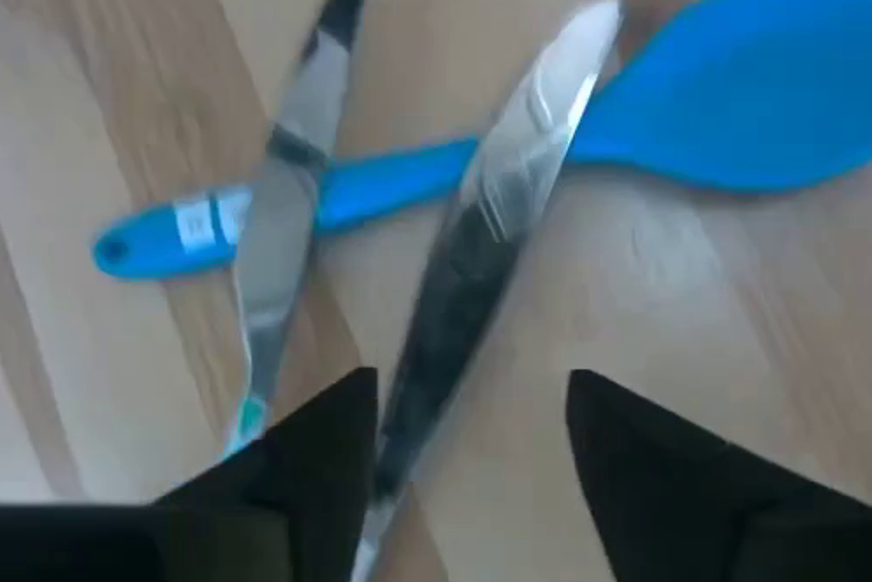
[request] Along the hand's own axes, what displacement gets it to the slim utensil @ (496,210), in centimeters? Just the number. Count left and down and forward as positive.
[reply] [-1, -3, 3]
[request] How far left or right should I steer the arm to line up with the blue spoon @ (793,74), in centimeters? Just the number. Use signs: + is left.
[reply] -7
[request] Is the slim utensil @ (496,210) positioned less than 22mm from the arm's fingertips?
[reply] no
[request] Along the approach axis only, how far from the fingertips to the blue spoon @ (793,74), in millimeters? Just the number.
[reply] 31
